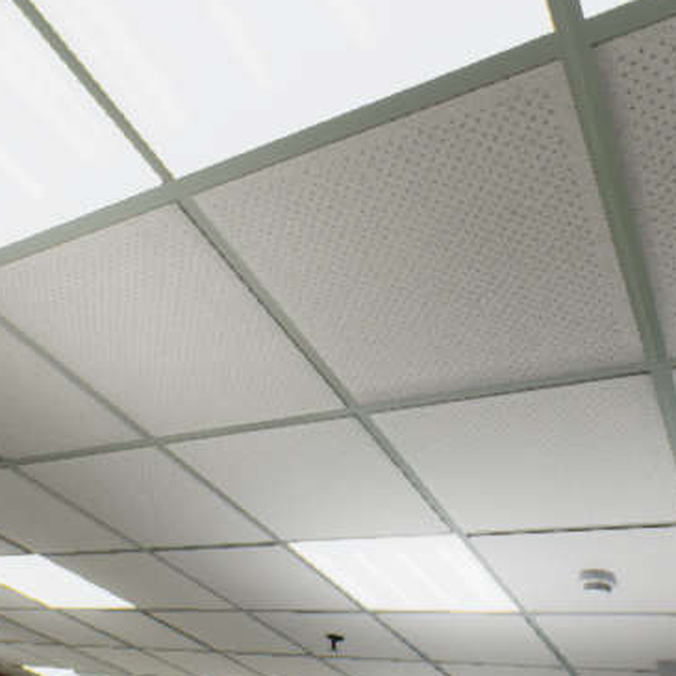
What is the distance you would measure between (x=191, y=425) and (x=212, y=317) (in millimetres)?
715

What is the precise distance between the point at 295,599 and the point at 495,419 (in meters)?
2.50

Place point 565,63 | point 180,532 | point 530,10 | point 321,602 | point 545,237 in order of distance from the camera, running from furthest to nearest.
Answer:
1. point 321,602
2. point 180,532
3. point 545,237
4. point 565,63
5. point 530,10

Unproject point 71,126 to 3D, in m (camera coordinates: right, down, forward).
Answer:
(-0.63, -0.51, 1.46)

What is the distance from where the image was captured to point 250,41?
47.0 inches

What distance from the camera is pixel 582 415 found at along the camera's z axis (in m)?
1.89

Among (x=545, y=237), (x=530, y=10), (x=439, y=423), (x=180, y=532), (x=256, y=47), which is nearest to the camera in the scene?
(x=530, y=10)

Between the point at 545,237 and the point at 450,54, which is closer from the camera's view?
the point at 450,54

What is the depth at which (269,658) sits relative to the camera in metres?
5.30

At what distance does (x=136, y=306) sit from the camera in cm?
195

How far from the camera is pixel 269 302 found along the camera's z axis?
182 cm

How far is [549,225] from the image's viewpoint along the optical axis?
1.36 meters

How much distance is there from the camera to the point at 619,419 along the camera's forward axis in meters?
1.86

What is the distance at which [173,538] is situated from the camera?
350cm

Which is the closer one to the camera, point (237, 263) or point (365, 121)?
point (365, 121)

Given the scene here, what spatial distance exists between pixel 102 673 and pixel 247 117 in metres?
7.71

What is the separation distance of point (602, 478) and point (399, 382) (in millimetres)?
881

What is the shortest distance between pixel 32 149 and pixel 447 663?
4339 mm

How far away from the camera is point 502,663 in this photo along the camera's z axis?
4190 millimetres

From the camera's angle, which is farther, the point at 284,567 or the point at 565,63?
the point at 284,567

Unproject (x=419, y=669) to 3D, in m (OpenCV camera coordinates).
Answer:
(0.65, 2.53, 4.68)

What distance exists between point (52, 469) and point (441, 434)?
2.02m

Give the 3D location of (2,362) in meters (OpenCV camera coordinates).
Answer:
(-1.26, 0.08, 2.39)
